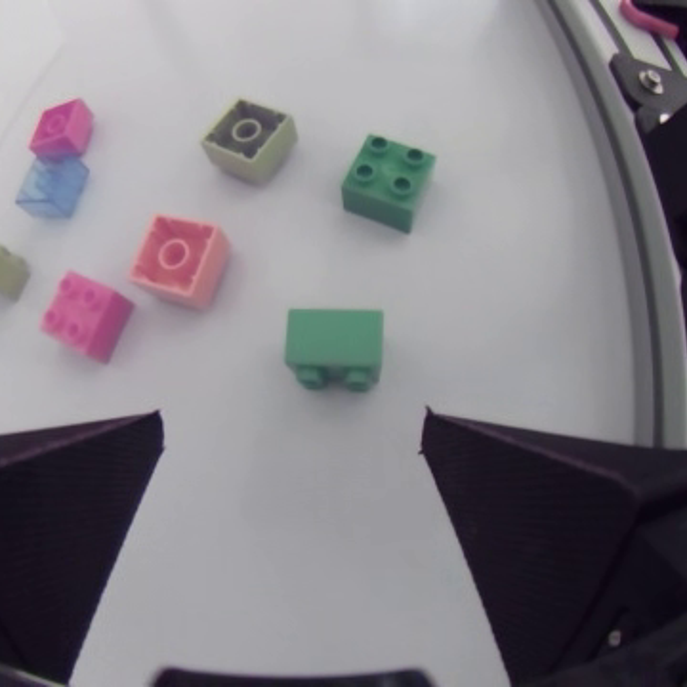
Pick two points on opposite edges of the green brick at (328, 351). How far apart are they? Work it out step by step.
Real size ≈ 3.1 cm
Edges: (285, 351), (380, 351)
Size in pixels = 380 - 285 = 95 px
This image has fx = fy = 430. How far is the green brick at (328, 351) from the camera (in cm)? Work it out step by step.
Distance from the camera = focal length · real size / size in pixels = 430 · 3.1 / 95 = 14.0 cm
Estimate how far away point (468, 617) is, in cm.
12.8
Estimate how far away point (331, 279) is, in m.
0.179
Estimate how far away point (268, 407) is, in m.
0.167
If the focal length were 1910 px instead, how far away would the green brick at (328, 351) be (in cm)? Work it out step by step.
Distance from the camera = focal length · real size / size in pixels = 1910 · 3.1 / 95 = 62.3 cm
